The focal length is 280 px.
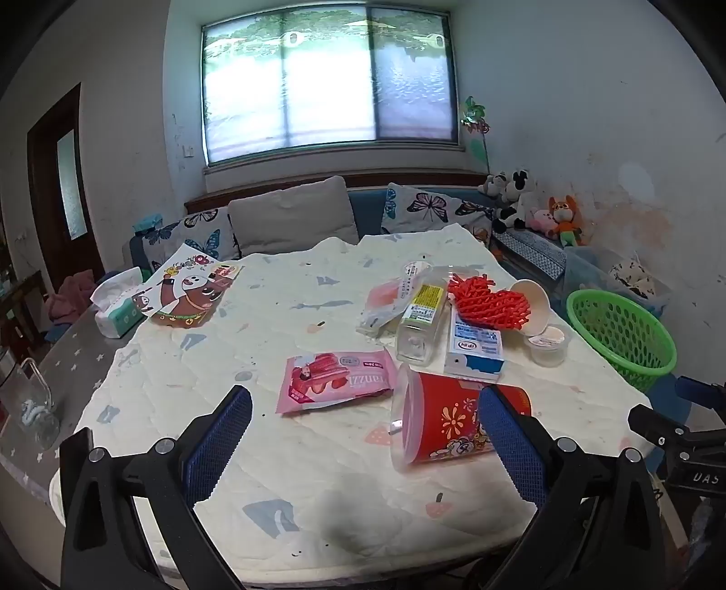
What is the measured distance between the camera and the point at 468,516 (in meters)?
0.167

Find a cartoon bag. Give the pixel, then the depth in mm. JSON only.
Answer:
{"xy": [188, 291], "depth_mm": 507}

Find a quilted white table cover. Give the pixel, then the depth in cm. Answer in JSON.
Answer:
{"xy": [282, 318], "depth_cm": 44.2}

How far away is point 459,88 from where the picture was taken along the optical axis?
1.659 metres

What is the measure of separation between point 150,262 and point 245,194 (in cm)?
71.8

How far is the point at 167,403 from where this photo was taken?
282mm

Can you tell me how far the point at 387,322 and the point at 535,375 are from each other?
21.5cm

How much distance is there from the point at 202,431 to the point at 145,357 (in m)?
0.424

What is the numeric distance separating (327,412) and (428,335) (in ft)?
0.460

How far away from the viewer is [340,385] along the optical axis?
0.273 metres

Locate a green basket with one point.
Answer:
[620, 336]

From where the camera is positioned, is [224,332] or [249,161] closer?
[224,332]

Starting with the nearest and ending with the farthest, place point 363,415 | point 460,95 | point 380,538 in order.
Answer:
point 380,538 < point 363,415 < point 460,95

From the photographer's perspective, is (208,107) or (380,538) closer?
(380,538)

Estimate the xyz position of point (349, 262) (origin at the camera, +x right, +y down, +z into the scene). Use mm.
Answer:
(-28, -104, 619)

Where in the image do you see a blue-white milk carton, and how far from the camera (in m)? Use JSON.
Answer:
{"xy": [477, 352], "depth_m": 0.280}

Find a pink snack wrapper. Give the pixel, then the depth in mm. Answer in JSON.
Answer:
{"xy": [338, 381], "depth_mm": 277}

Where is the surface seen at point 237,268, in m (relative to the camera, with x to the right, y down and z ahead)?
(-0.302, -0.098, 0.627)

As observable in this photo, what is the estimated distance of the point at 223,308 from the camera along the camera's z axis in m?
0.483

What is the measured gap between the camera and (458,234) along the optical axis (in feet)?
2.305

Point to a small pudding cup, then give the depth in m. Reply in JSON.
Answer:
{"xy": [549, 345], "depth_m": 0.287}

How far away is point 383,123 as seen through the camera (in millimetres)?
1835

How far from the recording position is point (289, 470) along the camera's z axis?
0.219 meters
